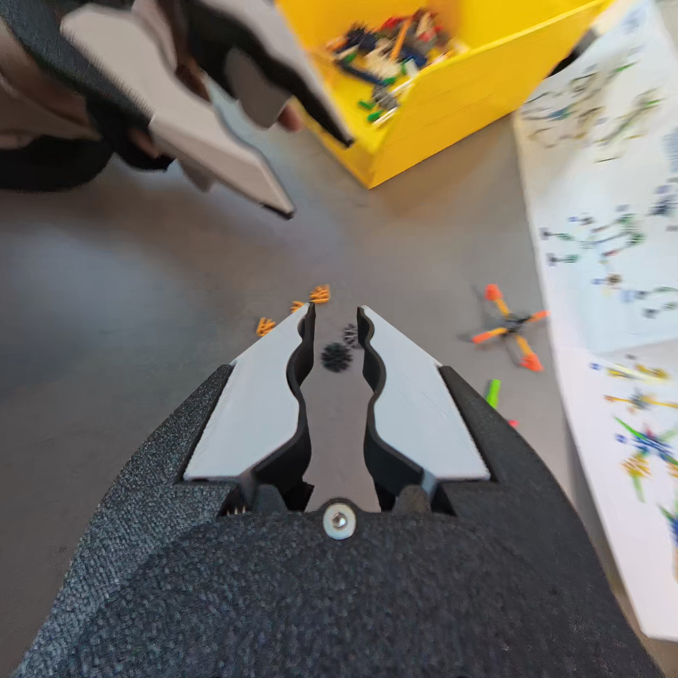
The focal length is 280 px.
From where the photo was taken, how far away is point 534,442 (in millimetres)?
218

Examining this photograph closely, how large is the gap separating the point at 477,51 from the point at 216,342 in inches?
10.32

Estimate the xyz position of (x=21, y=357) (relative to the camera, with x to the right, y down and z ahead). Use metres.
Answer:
(-0.201, 0.012, 0.180)

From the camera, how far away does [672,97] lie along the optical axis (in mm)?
246

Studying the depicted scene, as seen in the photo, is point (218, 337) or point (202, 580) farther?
point (218, 337)

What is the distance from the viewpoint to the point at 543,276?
0.897 ft

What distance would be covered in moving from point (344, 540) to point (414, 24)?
0.527 metres

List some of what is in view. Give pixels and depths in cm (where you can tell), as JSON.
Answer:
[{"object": "grey connector", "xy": [350, 334]}, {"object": "black connector", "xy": [335, 357], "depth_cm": 21.3}]

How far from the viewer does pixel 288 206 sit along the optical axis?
0.455ft

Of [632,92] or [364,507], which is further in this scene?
[632,92]

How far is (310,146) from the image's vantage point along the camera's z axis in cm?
27.7

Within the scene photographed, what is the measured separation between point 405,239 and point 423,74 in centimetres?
11.2

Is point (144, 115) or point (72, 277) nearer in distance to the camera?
point (144, 115)

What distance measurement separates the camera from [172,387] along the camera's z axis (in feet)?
0.622

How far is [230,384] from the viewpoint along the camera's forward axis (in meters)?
0.088

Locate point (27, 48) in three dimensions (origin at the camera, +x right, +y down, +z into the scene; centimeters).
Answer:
(-11.4, -10.6, 10.4)

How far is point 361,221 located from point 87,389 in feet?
0.788

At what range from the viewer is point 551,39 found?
0.796ft
